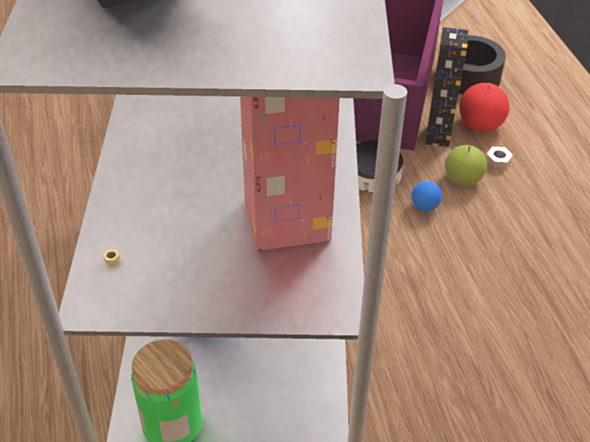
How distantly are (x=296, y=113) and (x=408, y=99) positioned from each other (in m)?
0.584

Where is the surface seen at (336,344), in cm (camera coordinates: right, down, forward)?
(5.1, 15.1, 104.5)

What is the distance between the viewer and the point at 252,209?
78.3cm

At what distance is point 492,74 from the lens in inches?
54.69

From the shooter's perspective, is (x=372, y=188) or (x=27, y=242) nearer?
(x=27, y=242)

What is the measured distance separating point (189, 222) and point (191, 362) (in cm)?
15.4

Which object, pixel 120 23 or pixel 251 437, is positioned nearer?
pixel 120 23

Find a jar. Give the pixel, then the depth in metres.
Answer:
[167,392], 0.865 metres

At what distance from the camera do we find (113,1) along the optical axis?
2.025 feet

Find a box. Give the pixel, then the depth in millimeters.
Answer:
[446,85], 1239 millimeters

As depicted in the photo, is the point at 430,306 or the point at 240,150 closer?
the point at 240,150

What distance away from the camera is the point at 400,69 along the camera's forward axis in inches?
57.32

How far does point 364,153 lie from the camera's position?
1252 millimetres

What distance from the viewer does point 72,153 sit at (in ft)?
4.262

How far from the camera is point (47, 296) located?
0.694m

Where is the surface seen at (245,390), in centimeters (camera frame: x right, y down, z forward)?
(-5.8, 19.7, 99.8)

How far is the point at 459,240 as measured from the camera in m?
1.179

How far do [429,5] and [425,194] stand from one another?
0.391m

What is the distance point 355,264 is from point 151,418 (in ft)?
0.935
